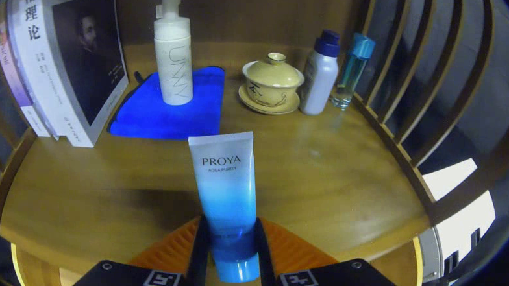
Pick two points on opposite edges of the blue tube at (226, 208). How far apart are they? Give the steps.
Actual span ≈ 3.2 cm
Edges: (203, 211), (256, 206)
Apparent span = √((256 − 203)² + (211 − 206)²) = 53 px
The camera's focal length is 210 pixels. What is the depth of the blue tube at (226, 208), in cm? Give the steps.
Depth = focal length × actual span / apparent span = 210 × 3.2 / 53 = 12.7 cm
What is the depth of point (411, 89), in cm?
21.4
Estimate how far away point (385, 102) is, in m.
0.26
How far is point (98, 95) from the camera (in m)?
0.23
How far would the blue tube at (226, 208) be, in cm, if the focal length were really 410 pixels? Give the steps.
Depth = focal length × actual span / apparent span = 410 × 3.2 / 53 = 24.8 cm
